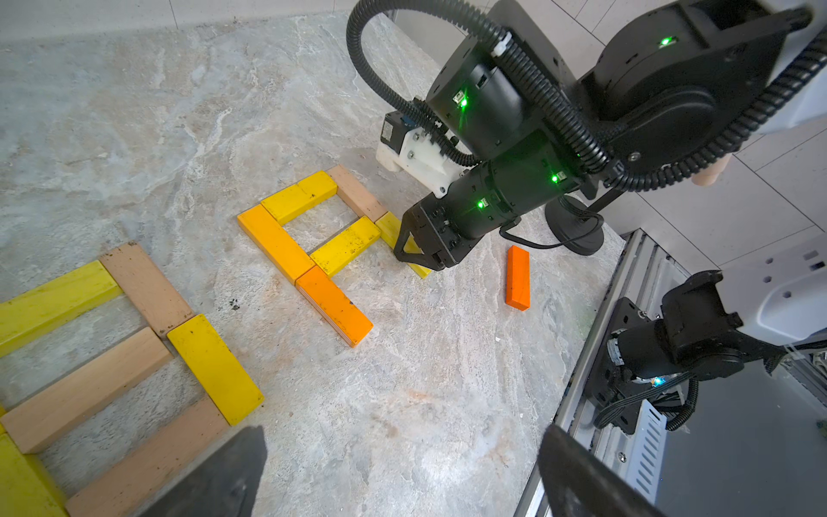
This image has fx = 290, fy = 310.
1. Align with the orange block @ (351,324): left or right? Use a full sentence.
With the gripper as reference, the orange block @ (351,324) sits to the left.
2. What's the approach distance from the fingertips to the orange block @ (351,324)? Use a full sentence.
Along where the gripper points, the separation between its tips and the orange block @ (351,324) is 173 millimeters.
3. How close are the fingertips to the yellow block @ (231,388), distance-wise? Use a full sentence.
Measured from the fingertips, the yellow block @ (231,388) is 198 millimeters away.
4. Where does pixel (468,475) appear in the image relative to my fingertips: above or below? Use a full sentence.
Pixel (468,475) appears below the fingertips in the image.
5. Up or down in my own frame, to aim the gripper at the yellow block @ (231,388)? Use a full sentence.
In the gripper frame, the vertical direction toward the yellow block @ (231,388) is down.
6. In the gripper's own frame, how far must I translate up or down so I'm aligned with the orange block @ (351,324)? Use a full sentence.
The gripper's vertical error to the orange block @ (351,324), expressed in its own frame, is 88 millimeters down.
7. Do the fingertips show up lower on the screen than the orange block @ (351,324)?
Yes.
